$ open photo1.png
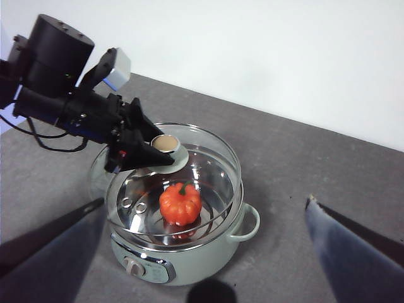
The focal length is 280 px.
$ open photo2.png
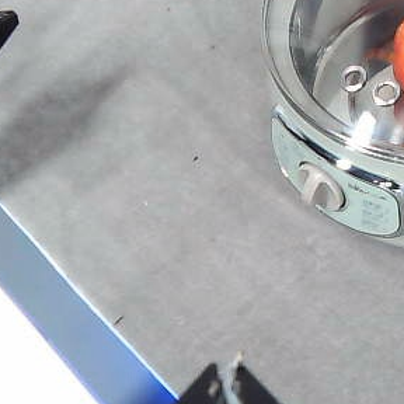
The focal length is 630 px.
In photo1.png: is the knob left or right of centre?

left

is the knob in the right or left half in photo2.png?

right

